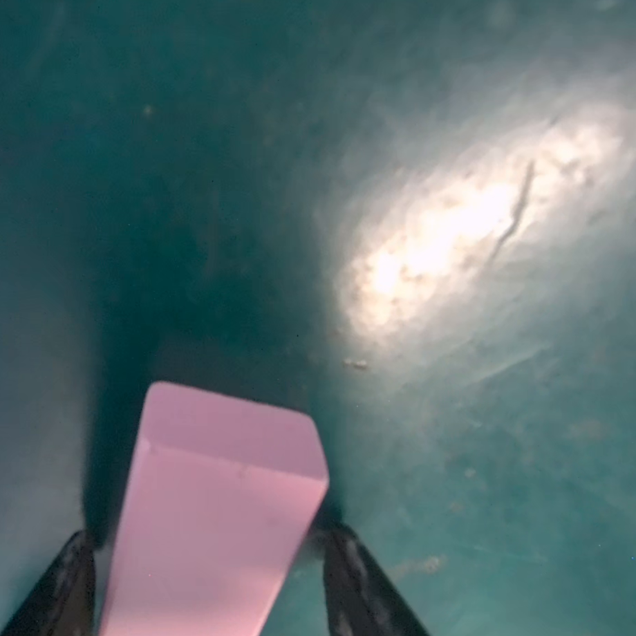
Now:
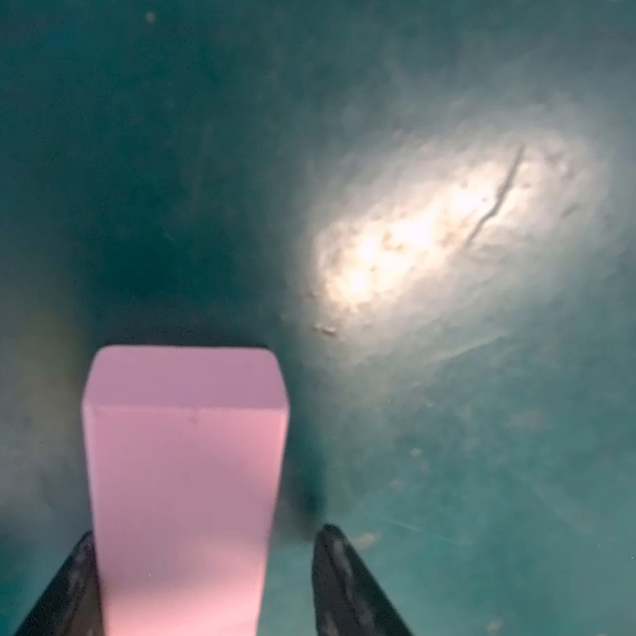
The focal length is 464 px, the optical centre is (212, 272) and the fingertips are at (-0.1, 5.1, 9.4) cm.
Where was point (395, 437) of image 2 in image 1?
[446, 460]
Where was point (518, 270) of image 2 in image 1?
[548, 283]
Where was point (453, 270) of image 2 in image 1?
[479, 291]
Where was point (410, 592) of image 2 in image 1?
[486, 612]
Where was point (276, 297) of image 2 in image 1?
[302, 339]
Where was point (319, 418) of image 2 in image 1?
[362, 449]
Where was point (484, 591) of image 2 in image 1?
[572, 608]
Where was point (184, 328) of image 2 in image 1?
[219, 378]
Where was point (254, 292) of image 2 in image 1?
[280, 337]
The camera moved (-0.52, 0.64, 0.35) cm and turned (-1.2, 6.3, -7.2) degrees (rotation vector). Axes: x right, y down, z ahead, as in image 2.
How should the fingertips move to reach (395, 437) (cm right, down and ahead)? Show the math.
In image 1: (446, 460)
Lens distortion: small
Corrected for the turn = (446, 460) rotated by (1.2, -6.3, 7.2) degrees = (361, 464)
Shift in x = 361 - 395 = -34 px
Pixels from centre = 361 - 212 = 149 px
Depth = (focal length * move right - pixels from centre * move ahead) / shift = (464 * (-0.52) - 149 * 0.35) / (-34) = (-241.28 - 52.15) / (-34) = -293.43 / (-34) = 8.6 cm
Right of the camera: about 3.4 cm
Down from the camera: about 2.9 cm
From the fingertips = (right, down, depth) - fingertips = (3.4, 2.9, 8.6) - (-0.1, 5.1, 9.4) = (3.5, -2.2, -0.8) cm
Is that point where the fingertips would close? no
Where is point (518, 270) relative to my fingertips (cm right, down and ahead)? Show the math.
In image 1: (548, 283)
Lens distortion: small
Corrected for the turn = (548, 283) rotated by (1.2, -6.3, 7.2) degrees = (472, 309)
Shift in x = 472 - 518 = -46 px
Pixels from centre = 472 - 212 = 260 px
Depth = (focal length * move right - pixels from centre * move ahead) / shift = (464 * (-0.52) - 260 * 0.35) / (-46) = (-241.28 - 91) / (-46) = -332.28 / (-46) = 7.2 cm
Right of the camera = (x - centre x) * depth / focal length = (518 - 212) * 7.2 / 464 = 4.7 cm
Down from the camera = (y - centre y) * depth / focal length = (270 - 272) * 7.2 / 464 = 0.0 cm
From the fingertips = (right, down, depth) - fingertips = (4.7, 0.0, 7.2) - (-0.1, 5.1, 9.4) = (4.8, -5.1, -2.2) cm
Is that point where the fingertips would close? no
